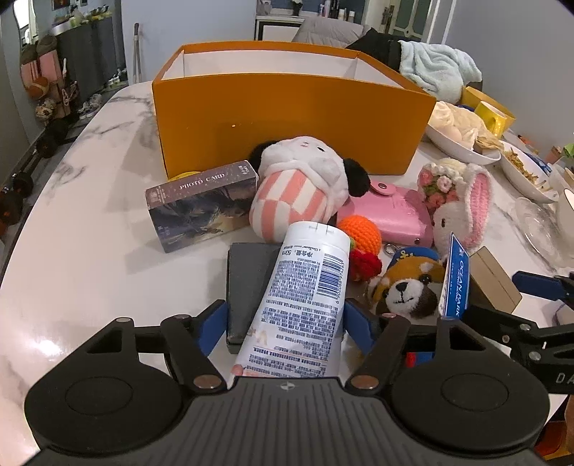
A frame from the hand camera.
Between the red panda plush at x=405, y=283 and the orange box at x=287, y=118, the nearer to the camera turns out to be the red panda plush.
Pixel x=193, y=226 appears at a camera distance of twenty centimetres.
Judging by eye, the photo card box at x=201, y=208 is nineteen centimetres from the camera.
Between the white lotion tube at x=305, y=287 and the pink wallet at x=391, y=215, the one more in the foreground is the white lotion tube.
